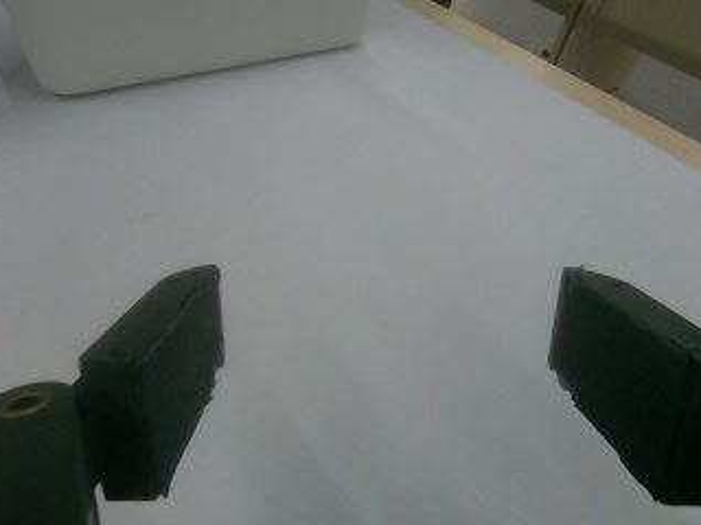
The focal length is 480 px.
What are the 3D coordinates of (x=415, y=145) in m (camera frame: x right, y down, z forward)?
(0.045, -0.081, 0.330)

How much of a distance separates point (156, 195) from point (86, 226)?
0.040 m

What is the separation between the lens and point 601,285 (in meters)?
0.088

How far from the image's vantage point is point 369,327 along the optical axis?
220 mm

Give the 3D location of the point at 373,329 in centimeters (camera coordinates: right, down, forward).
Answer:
(1.1, 3.1, 21.9)

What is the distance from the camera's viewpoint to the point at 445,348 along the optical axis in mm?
216

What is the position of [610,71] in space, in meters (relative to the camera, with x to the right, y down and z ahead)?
(1.089, -0.805, 2.001)

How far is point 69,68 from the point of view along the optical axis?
0.304m

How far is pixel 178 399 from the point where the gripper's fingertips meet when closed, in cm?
5.3

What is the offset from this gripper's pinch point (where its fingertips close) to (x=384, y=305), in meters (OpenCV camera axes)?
(0.009, 0.014, 0.117)

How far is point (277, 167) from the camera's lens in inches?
11.58

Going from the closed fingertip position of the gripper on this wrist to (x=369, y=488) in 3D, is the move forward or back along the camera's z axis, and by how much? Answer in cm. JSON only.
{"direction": "forward", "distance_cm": 5.9}

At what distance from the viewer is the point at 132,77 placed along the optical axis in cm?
32.9

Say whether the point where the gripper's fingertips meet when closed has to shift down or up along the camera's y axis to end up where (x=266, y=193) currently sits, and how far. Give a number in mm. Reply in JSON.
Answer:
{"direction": "up", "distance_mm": 47}

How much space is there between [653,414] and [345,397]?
0.135 metres

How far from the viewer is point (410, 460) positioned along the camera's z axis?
7.09 inches

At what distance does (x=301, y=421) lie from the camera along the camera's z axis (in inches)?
7.29

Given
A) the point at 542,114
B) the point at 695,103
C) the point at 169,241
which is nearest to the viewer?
the point at 169,241

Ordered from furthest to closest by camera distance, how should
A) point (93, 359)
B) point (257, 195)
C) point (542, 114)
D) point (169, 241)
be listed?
point (542, 114)
point (257, 195)
point (169, 241)
point (93, 359)

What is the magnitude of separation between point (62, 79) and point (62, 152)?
6.4 centimetres

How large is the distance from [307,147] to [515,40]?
2.606 meters

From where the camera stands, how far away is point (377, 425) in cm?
18.8

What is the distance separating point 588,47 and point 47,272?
6.582 feet

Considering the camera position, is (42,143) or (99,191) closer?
(99,191)

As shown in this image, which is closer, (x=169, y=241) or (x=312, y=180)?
(x=169, y=241)

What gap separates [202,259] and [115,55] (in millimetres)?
178

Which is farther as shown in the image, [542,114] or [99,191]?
[542,114]
